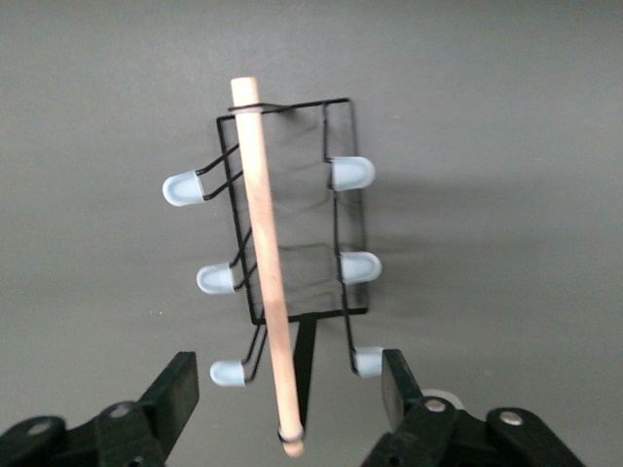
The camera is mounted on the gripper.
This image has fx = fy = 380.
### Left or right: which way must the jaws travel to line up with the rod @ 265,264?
Left

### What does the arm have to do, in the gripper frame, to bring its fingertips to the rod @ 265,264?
19 mm to the left, then 41 mm up, then 64 mm forward

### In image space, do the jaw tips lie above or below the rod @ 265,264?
Below

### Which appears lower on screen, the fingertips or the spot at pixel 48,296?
The fingertips

